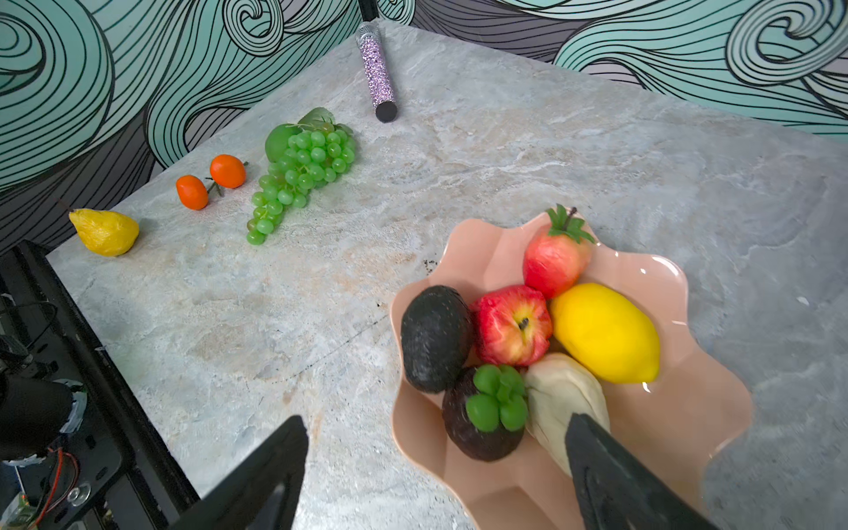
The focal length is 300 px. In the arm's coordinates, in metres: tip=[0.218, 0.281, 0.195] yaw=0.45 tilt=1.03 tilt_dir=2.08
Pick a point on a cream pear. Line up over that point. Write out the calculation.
Cream pear: pixel (564, 404)
Spot straight below the gripper: (452, 447)
Offset right in the picture ≈ 0.078 m
Offset up in the picture ≈ 0.022 m
Picture right, in the arm's axes = (cos(yaw), sin(yaw)) = (cos(0.45), sin(0.45)) = (0.900, 0.435)
Picture up, in the arm's axes = (-sin(yaw), cos(yaw)) = (-0.435, 0.900)
Move = offset right × picture right + offset up × picture up = 0.078 × (0.900, 0.435) + 0.022 × (-0.435, 0.900) = (0.061, 0.054) m
Target = tip + move = (0.218, 0.281) + (0.061, 0.054) = (0.279, 0.335) m
Distance to move = √(0.061² + 0.054²) = 0.081 m
Lined up before the move (within 0.02 m)? 0.081 ≥ 0.02, so no
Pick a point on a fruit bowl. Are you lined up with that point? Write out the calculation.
Fruit bowl: pixel (689, 412)
Spot straight below the gripper: (452, 447)
Offset right in the picture ≈ 0.170 m
Offset up in the picture ≈ 0.018 m
Picture right, in the arm's axes = (cos(yaw), sin(yaw)) = (cos(0.45), sin(0.45)) = (0.900, 0.435)
Picture up, in the arm's axes = (-sin(yaw), cos(yaw)) = (-0.435, 0.900)
Move = offset right × picture right + offset up × picture up = 0.170 × (0.900, 0.435) + 0.018 × (-0.435, 0.900) = (0.145, 0.090) m
Target = tip + move = (0.218, 0.281) + (0.145, 0.090) = (0.363, 0.371) m
Distance to move = √(0.145² + 0.090²) = 0.171 m
Lined up (within 0.02 m)? 0.171 ≥ 0.02, so no
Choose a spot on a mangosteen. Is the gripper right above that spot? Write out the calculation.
Mangosteen: pixel (481, 422)
Spot straight below the gripper: (452, 447)
Offset right in the picture ≈ 0.021 m
Offset up in the picture ≈ 0.011 m
Picture right, in the arm's axes = (cos(yaw), sin(yaw)) = (cos(0.45), sin(0.45)) = (0.900, 0.435)
Picture up, in the arm's axes = (-sin(yaw), cos(yaw)) = (-0.435, 0.900)
Move = offset right × picture right + offset up × picture up = 0.021 × (0.900, 0.435) + 0.011 × (-0.435, 0.900) = (0.014, 0.019) m
Target = tip + move = (0.218, 0.281) + (0.014, 0.019) = (0.232, 0.300) m
Distance to move = √(0.014² + 0.019²) = 0.024 m
Lined up (within 0.02 m)? 0.024 ≥ 0.02, so no
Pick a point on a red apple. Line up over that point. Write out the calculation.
Red apple: pixel (511, 326)
Spot straight below the gripper: (452, 447)
Offset right in the picture ≈ 0.049 m
Offset up in the picture ≈ 0.073 m
Picture right, in the arm's axes = (cos(yaw), sin(yaw)) = (cos(0.45), sin(0.45)) = (0.900, 0.435)
Picture up, in the arm's axes = (-sin(yaw), cos(yaw)) = (-0.435, 0.900)
Move = offset right × picture right + offset up × picture up = 0.049 × (0.900, 0.435) + 0.073 × (-0.435, 0.900) = (0.012, 0.087) m
Target = tip + move = (0.218, 0.281) + (0.012, 0.087) = (0.230, 0.368) m
Distance to move = √(0.012² + 0.087²) = 0.088 m
Lined up before the move (within 0.02 m)? 0.088 ≥ 0.02, so no
